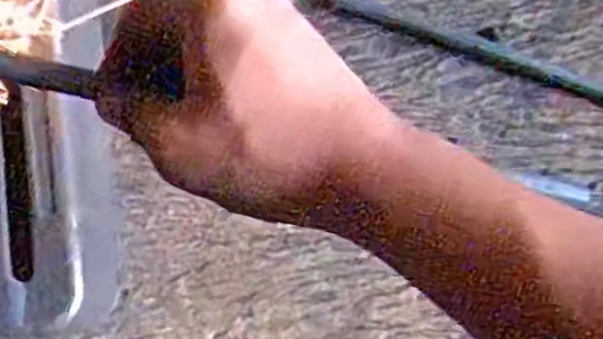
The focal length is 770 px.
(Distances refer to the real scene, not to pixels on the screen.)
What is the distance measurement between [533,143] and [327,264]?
0.16 metres

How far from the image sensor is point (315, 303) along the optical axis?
0.50m

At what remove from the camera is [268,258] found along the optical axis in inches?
19.71

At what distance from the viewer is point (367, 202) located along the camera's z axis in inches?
9.56

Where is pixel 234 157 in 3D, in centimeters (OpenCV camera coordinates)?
(-2.2, -0.4, 25.2)

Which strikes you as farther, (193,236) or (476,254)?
(193,236)

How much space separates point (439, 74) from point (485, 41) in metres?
0.04

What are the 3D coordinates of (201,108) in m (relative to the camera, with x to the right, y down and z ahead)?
(-0.033, -0.020, 0.259)

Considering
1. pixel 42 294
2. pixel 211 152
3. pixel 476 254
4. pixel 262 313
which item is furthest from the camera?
pixel 262 313

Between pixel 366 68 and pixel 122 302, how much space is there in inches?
8.78

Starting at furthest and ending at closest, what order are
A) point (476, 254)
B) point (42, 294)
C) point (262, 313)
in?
point (262, 313) → point (42, 294) → point (476, 254)

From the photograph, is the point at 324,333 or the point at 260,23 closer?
the point at 260,23

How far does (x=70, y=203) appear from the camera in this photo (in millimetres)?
444

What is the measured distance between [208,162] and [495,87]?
312mm

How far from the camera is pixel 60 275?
43.7 centimetres

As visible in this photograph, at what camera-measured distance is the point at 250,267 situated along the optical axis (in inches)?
19.69

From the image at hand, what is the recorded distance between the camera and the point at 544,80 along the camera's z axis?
515 mm

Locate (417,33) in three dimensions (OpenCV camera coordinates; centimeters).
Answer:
(7.9, -9.2, 52.1)

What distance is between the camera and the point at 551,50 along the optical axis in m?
0.51

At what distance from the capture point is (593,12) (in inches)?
20.36

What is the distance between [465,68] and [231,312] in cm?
22.6

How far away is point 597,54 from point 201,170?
1.165 ft

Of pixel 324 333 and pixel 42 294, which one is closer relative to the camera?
pixel 42 294
